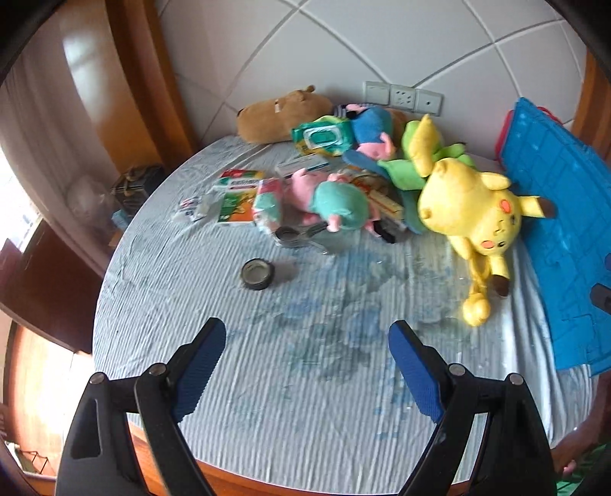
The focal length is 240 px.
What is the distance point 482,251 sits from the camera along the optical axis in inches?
14.00

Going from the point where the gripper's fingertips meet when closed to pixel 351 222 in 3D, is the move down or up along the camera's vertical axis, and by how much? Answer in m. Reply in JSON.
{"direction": "up", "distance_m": 0.096}

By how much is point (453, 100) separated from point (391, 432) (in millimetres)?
872

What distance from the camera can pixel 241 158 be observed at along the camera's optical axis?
630 mm

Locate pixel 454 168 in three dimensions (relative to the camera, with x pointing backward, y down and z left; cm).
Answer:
(-30.9, -14.9, -24.5)

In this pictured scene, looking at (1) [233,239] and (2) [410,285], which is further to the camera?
(1) [233,239]

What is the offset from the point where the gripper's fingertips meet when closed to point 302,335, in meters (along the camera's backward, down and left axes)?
(-0.218, 0.083, 0.004)

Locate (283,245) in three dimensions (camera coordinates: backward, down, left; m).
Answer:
(-0.432, -0.025, 0.041)

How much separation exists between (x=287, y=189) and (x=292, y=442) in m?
0.446

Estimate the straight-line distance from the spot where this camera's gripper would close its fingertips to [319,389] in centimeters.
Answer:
22.9

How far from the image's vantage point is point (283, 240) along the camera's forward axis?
426 millimetres

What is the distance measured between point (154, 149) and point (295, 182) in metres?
0.628

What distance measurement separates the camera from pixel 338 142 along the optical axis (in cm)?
54.8

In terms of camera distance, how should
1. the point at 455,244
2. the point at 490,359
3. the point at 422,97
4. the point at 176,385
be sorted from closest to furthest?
1. the point at 176,385
2. the point at 490,359
3. the point at 455,244
4. the point at 422,97

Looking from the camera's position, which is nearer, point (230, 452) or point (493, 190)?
point (230, 452)

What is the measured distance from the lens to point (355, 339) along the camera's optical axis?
33.7 cm

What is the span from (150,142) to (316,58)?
24.74 inches

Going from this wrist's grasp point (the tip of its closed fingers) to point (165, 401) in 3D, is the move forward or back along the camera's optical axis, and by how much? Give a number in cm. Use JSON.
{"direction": "back", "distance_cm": 7.5}

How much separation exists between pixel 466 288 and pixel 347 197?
278mm

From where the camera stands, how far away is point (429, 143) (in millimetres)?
373

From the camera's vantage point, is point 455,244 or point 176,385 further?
point 455,244

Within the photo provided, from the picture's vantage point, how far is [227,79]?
58.0 cm

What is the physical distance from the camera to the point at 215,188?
0.548m

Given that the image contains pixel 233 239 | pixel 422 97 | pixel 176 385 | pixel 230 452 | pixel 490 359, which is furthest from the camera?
pixel 422 97

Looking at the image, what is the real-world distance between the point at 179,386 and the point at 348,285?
1.133 feet

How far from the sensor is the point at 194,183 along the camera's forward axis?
59.5cm

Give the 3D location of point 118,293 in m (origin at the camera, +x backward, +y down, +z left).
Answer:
(-0.412, 0.081, 0.433)
